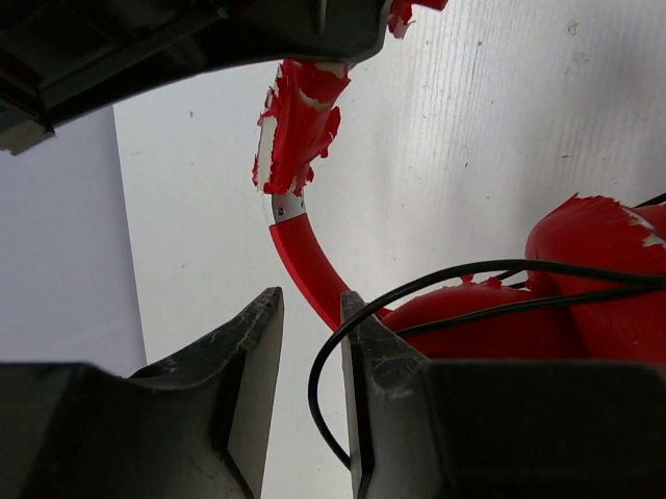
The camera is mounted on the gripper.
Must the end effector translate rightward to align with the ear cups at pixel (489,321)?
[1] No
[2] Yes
[2] Yes

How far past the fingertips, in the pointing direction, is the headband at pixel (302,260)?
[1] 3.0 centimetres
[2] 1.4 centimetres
[1] 3.0 centimetres

